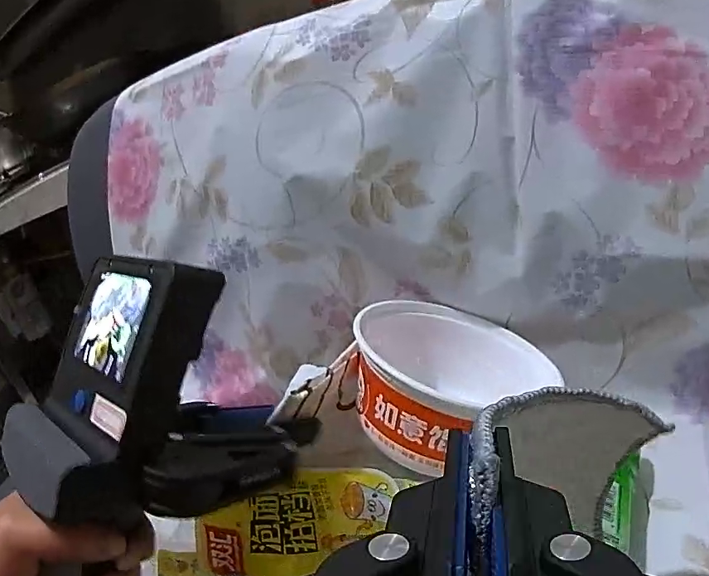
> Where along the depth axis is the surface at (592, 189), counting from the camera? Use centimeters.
approximately 31.0 centimeters
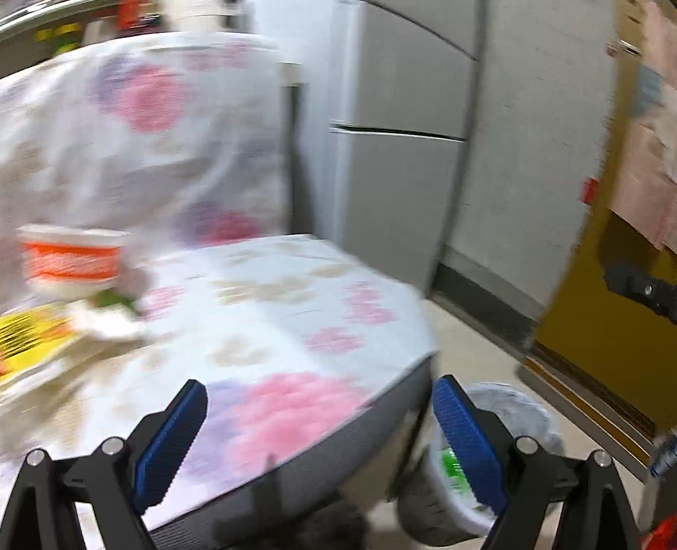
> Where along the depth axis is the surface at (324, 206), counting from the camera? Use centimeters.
approximately 64.2 centimeters
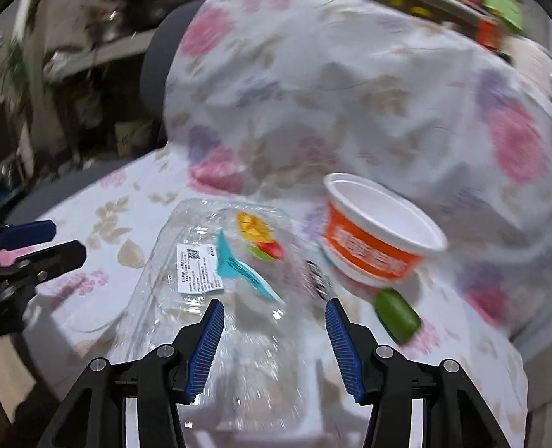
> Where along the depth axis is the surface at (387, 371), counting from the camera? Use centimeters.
approximately 6.0 centimeters
